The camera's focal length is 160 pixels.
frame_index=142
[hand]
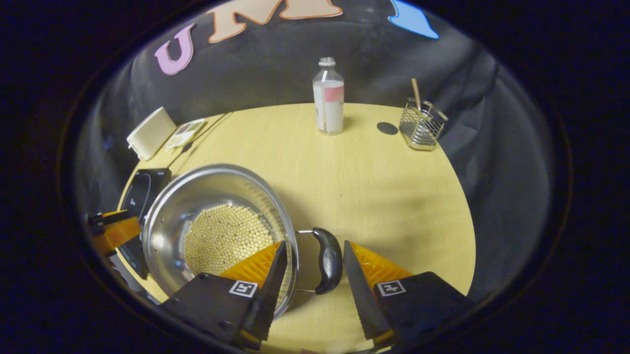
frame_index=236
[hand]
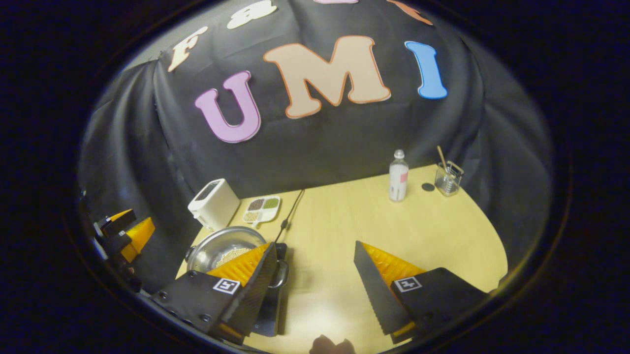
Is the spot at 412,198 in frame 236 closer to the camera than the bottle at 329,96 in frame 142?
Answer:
no
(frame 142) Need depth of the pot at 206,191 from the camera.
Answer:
22.5 cm
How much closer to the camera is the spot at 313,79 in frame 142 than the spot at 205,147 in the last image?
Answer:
31.1 cm
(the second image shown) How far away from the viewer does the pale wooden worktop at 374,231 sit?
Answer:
43.5 cm
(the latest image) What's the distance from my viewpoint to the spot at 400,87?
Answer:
40.6 cm
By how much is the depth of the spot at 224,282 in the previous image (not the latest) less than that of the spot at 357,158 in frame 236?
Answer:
54.5 cm
